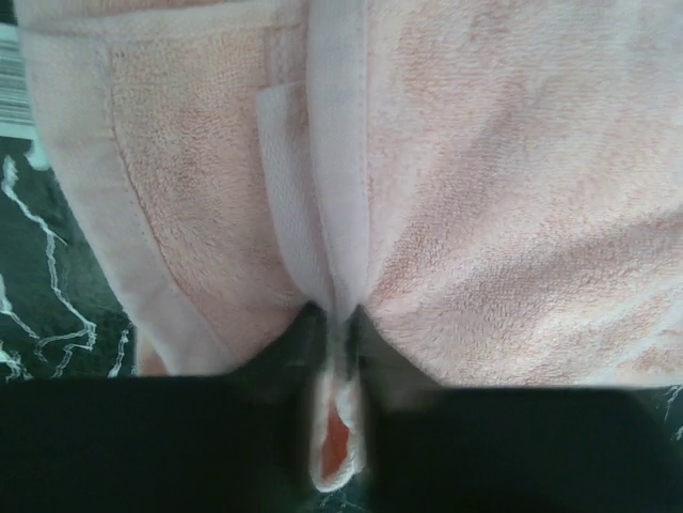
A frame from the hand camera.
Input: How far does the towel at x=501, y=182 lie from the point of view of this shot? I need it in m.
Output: 0.144
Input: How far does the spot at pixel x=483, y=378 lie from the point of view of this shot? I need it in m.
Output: 0.186
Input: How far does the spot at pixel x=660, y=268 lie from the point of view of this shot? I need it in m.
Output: 0.169
